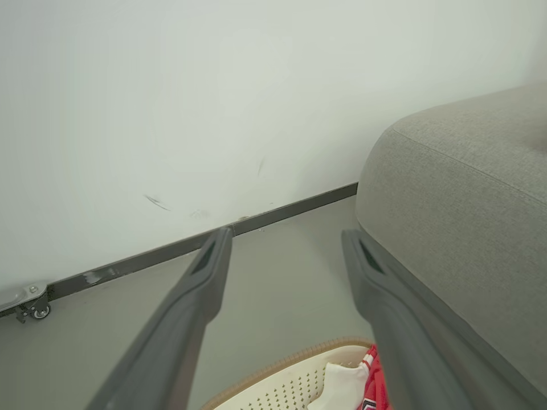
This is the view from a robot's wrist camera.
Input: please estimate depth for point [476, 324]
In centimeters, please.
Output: 39.9 cm.
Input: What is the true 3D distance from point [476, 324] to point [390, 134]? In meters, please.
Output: 0.362 m.
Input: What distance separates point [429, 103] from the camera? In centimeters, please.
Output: 85.5 cm.
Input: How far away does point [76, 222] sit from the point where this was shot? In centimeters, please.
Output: 63.6 cm.
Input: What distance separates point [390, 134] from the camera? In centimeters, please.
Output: 52.4 cm.
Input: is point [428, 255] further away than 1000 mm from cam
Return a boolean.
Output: False
